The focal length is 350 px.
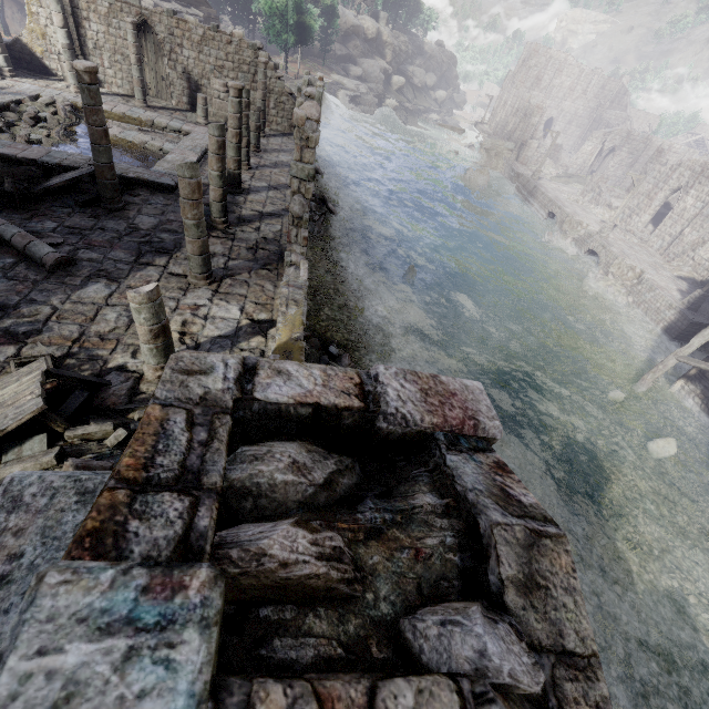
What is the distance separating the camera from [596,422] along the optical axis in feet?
50.2

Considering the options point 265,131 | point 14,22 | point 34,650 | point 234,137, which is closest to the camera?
point 34,650

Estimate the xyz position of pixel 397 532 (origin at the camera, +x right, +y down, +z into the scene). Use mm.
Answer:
(132, 549, 1094)

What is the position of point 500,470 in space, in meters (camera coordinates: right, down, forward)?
(0.54, 0.43, 1.31)

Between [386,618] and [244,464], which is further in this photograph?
[244,464]

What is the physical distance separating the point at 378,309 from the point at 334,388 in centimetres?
1580

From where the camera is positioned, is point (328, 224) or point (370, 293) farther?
point (328, 224)

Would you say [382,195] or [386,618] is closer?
[386,618]

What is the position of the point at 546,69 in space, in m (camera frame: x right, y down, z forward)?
(30.90, -45.87, 57.00)

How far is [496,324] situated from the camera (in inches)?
769

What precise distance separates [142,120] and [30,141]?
573 centimetres

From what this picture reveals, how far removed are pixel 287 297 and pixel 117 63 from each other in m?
24.9

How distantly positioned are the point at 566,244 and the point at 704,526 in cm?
2482

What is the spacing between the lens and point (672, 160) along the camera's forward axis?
46188 mm

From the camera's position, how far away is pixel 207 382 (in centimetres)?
131

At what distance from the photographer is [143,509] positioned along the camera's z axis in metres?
0.82

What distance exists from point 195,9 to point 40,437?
54.3m

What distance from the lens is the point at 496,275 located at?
2425cm

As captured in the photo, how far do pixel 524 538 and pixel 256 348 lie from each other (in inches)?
341

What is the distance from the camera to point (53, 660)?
0.55 metres

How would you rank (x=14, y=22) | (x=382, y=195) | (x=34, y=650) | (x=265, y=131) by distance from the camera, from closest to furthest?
1. (x=34, y=650)
2. (x=265, y=131)
3. (x=382, y=195)
4. (x=14, y=22)

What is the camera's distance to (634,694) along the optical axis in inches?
323

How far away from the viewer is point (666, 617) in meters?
9.76
